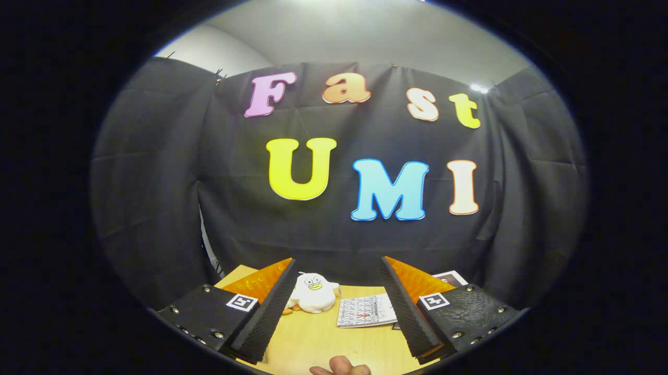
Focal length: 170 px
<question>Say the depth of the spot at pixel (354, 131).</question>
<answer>The depth is 74.3 cm.</answer>
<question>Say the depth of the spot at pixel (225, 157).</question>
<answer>The depth is 78.1 cm.</answer>
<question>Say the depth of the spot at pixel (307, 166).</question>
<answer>The depth is 76.7 cm.</answer>
